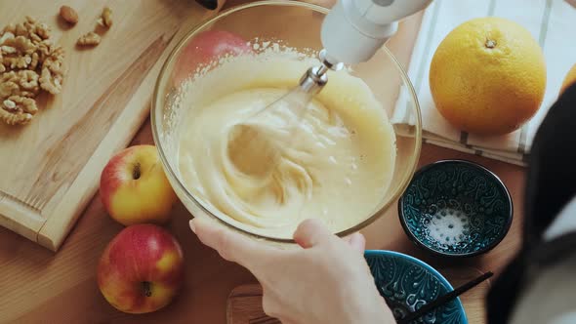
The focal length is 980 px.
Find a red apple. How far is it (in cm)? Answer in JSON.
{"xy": [141, 269], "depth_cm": 75.2}
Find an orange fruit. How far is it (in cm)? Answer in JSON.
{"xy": [488, 76], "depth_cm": 78.2}
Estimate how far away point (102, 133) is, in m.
0.820
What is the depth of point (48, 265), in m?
0.796
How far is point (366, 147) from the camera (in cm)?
77.6
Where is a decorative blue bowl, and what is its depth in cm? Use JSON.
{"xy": [456, 209], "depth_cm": 82.3}
